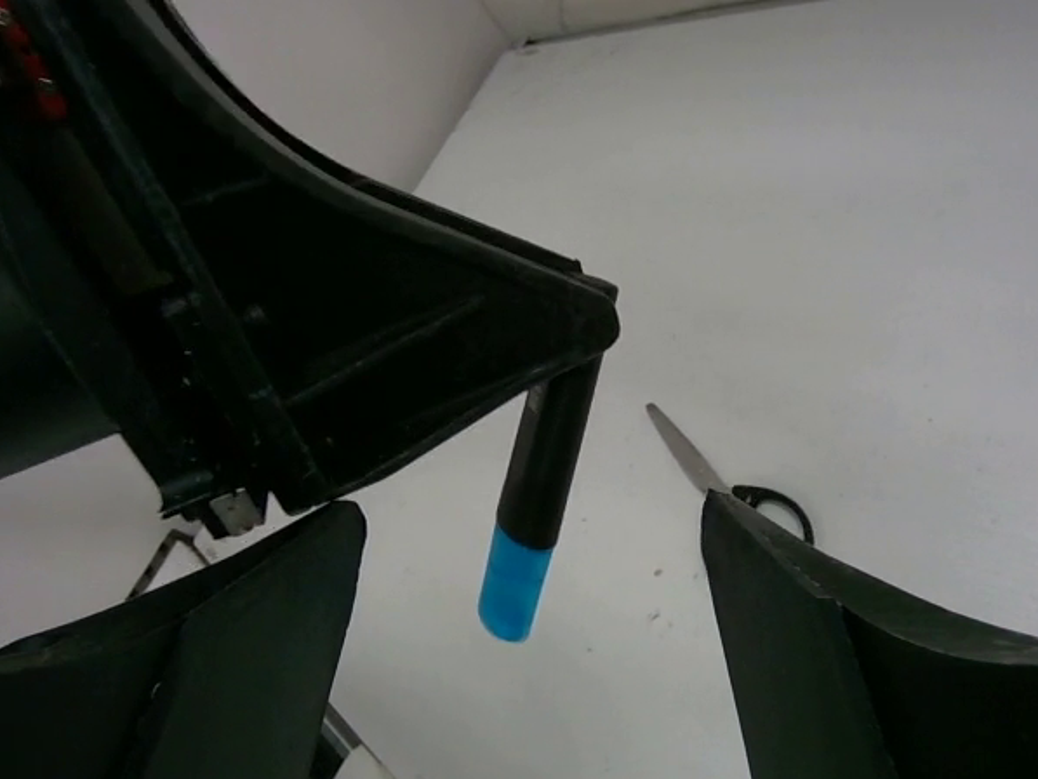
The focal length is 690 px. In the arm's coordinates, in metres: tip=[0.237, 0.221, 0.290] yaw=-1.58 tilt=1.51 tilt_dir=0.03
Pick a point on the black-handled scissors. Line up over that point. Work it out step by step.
Black-handled scissors: at (701, 473)
Where the gripper would land: (846, 728)
Error right in the image ~ -0.050 m
Error up in the image ~ 0.157 m
Image right, in the arm's axes = (cos(yaw), sin(yaw)) = (cos(-1.58), sin(-1.58)) = (-0.009, -1.000)
Image up, in the arm's axes = (-sin(yaw), cos(yaw)) = (1.000, -0.009)
Move = error right * image right + error up * image up = -0.050 * (-0.009, -1.000) + 0.157 * (1.000, -0.009) = (0.157, 0.049) m
Goal = tip + move = (0.237, 0.221) + (0.157, 0.049) = (0.394, 0.270) m
Length of the move = sqrt(0.157**2 + 0.049**2) = 0.164 m
Lined up before moving (within 0.02 m)? 0.164 >= 0.02, so no
